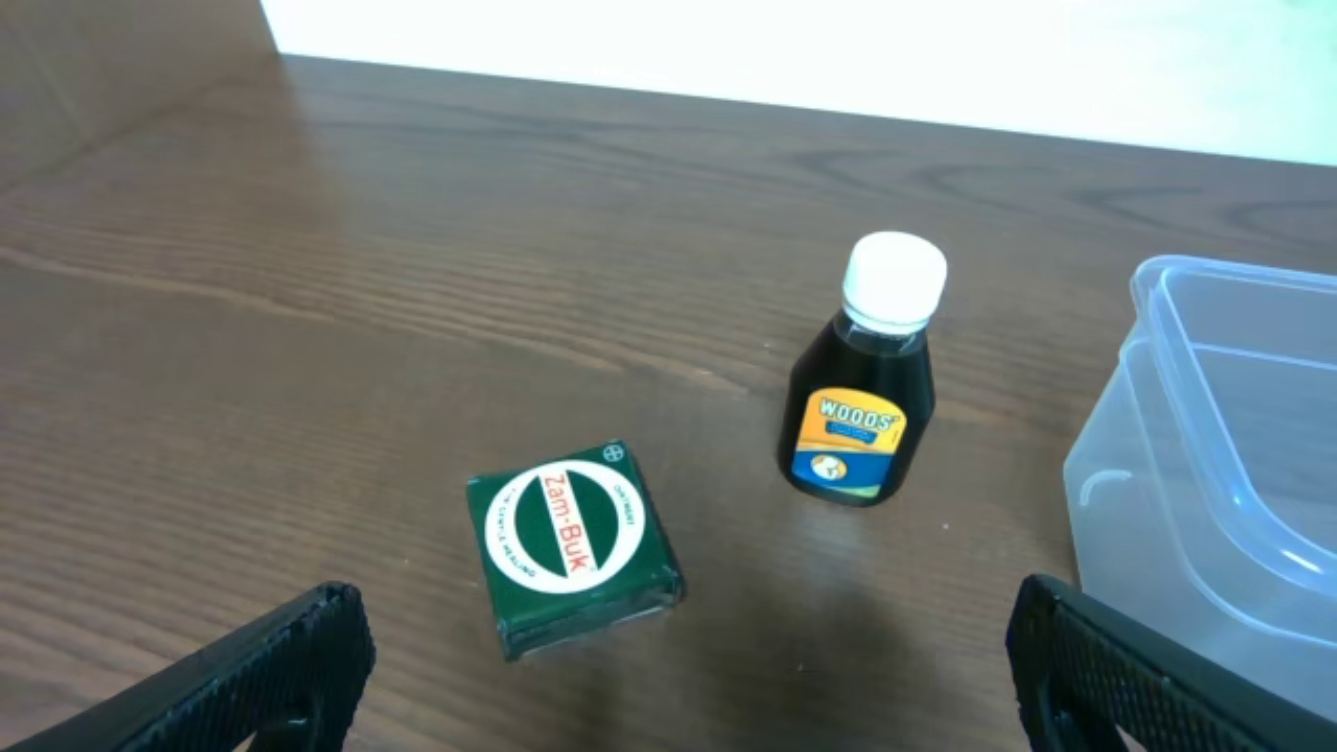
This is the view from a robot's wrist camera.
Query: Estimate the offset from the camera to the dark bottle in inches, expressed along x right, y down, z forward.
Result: [2.6, 0.0, 9.3]
